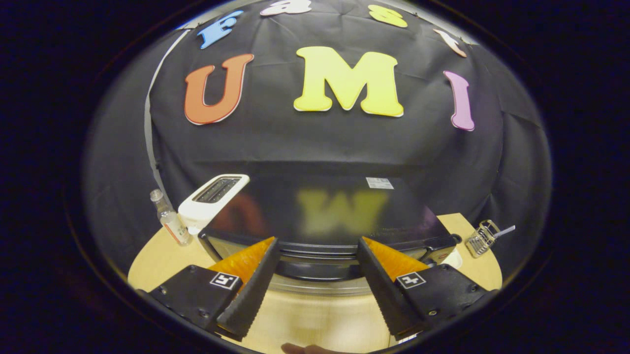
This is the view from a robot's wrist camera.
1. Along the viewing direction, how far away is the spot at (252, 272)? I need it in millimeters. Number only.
81
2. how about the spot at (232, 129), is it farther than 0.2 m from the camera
Yes.
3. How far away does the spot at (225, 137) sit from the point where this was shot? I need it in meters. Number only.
0.56
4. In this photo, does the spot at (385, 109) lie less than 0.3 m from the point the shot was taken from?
No.
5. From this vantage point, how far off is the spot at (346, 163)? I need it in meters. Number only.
0.60
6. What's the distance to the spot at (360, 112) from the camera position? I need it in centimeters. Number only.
51
